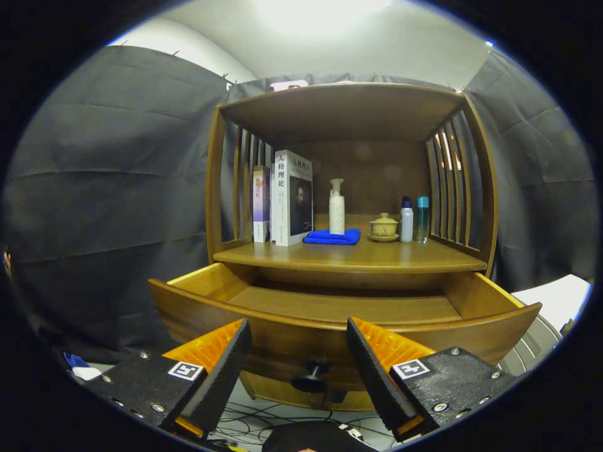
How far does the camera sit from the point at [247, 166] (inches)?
20.5 in.
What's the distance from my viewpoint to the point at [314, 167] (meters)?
0.681 m.
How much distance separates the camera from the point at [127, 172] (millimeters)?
610 mm.
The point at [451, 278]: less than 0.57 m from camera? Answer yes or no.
Yes.
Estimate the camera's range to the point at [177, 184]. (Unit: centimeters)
87.3 cm.
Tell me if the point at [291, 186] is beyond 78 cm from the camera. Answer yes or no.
No.
